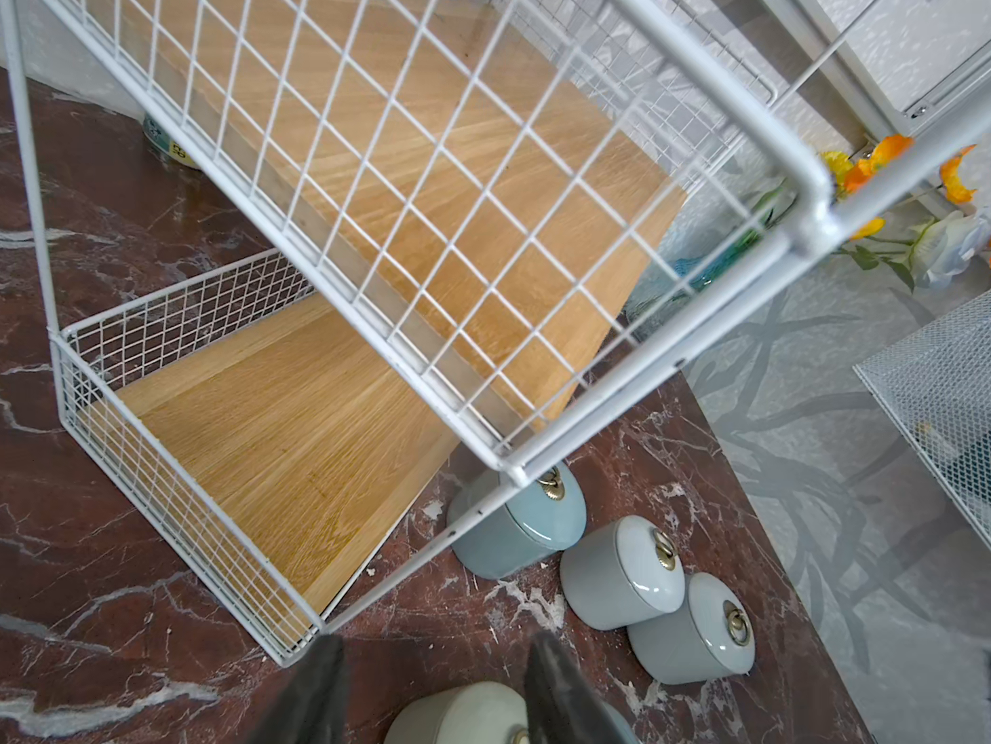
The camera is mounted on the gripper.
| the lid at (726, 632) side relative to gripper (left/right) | right |
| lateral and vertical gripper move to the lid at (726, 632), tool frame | 0.235 m right; 0.238 m down |
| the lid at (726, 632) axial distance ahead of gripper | 0.187 m |
